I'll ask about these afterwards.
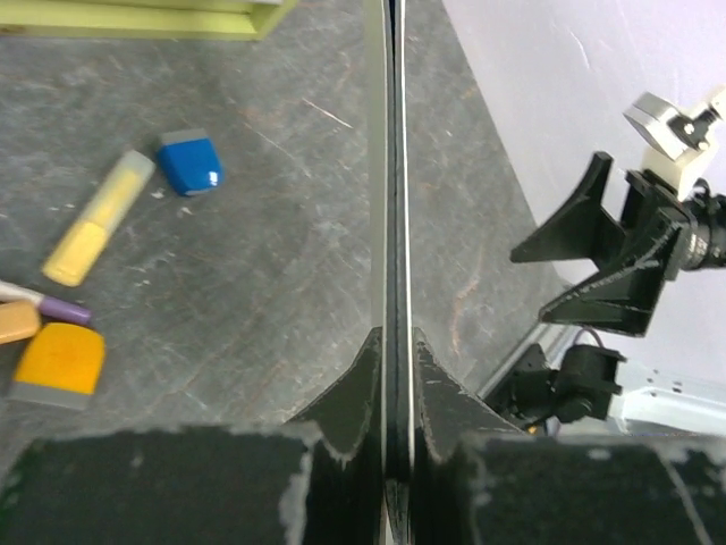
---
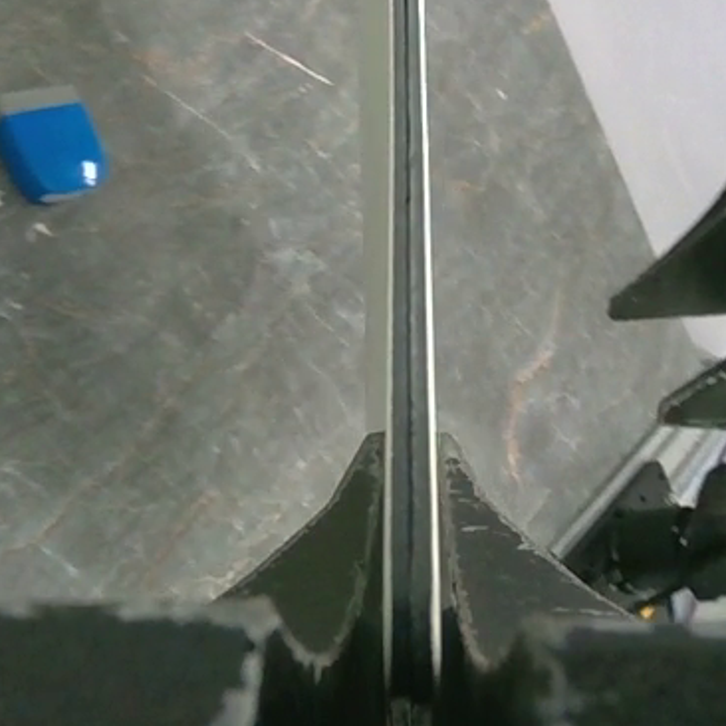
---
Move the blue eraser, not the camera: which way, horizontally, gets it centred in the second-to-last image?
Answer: Right
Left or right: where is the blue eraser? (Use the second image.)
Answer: Left
